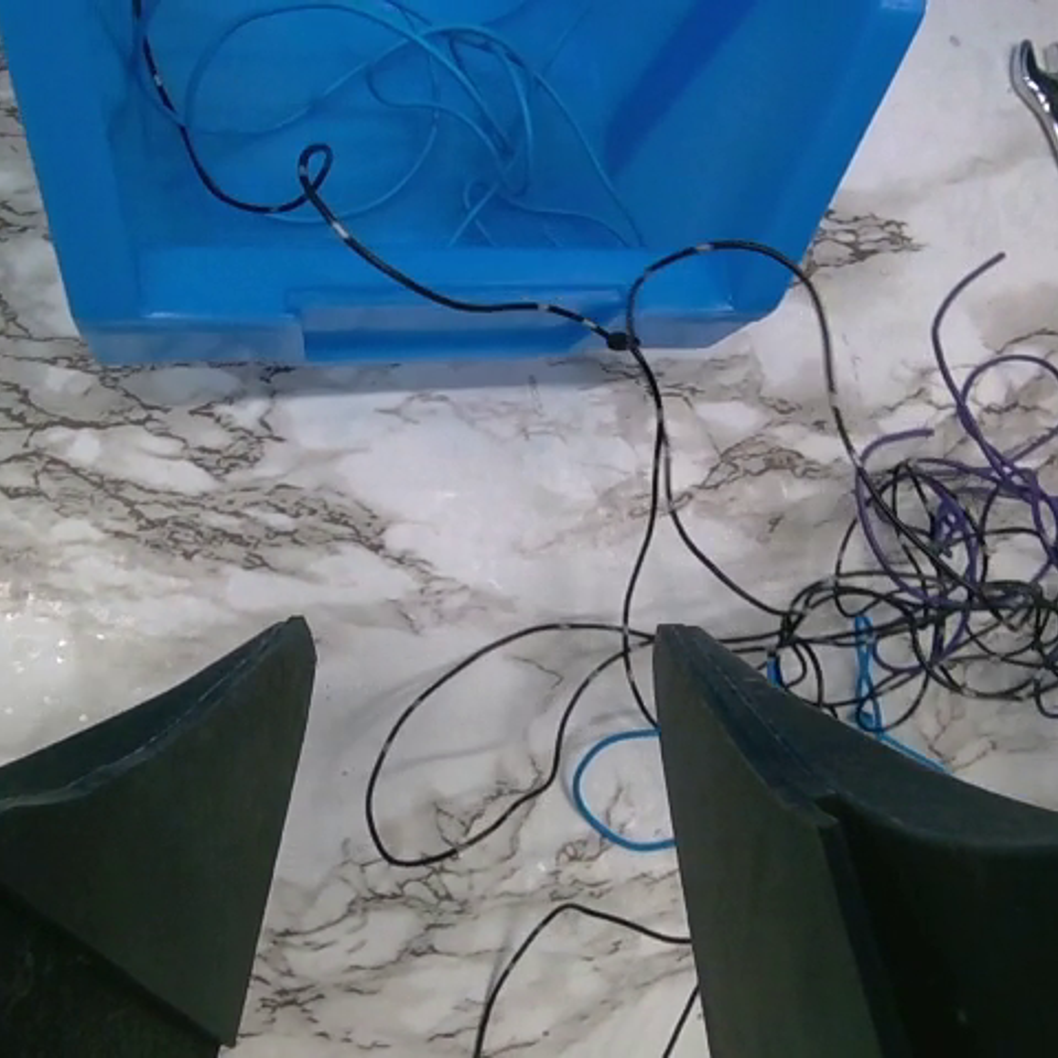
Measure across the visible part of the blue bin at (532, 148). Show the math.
Real size ~ 14.9 cm
Opposite edges: (40, 181), (838, 181)
Size in the image = 838 - 40 = 798 px
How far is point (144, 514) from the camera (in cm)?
20.9
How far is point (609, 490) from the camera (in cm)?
24.7
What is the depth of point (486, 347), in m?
0.211
